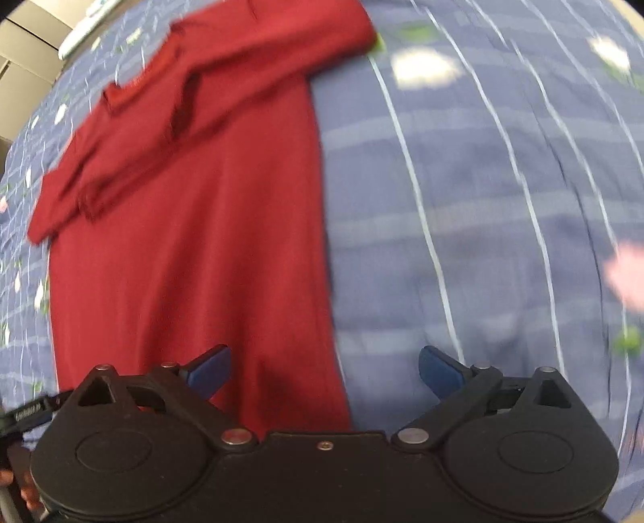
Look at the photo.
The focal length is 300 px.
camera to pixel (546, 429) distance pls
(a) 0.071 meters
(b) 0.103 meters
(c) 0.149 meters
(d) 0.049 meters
(d)
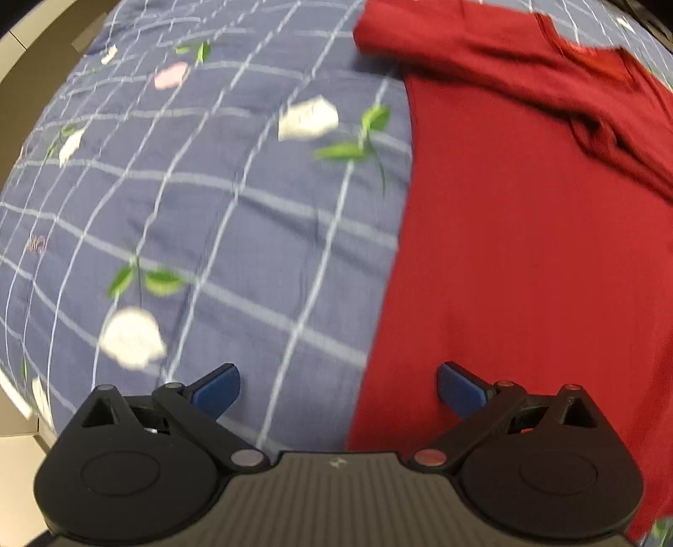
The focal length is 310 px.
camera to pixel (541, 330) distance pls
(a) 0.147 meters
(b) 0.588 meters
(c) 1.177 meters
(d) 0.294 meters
(a)
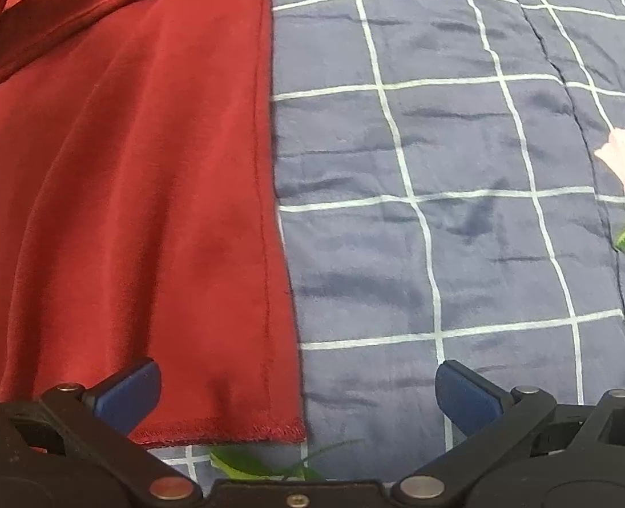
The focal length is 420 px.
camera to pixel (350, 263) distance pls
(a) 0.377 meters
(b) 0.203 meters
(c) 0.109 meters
(b)
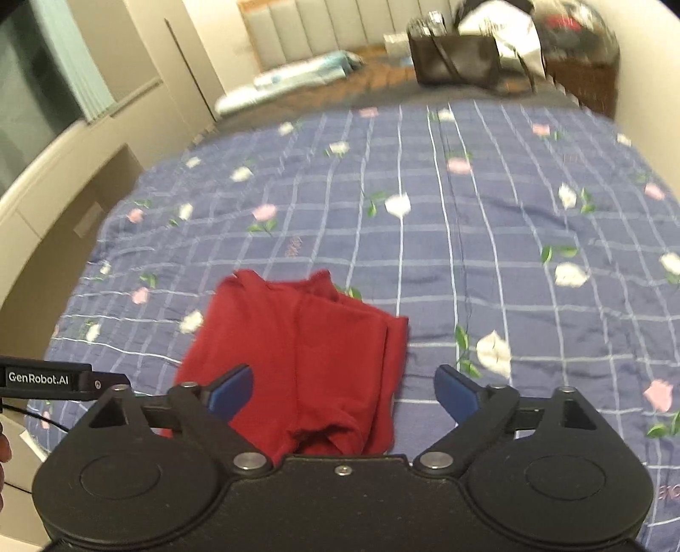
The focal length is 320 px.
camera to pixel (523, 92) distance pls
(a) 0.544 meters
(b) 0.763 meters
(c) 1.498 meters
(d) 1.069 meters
(b)
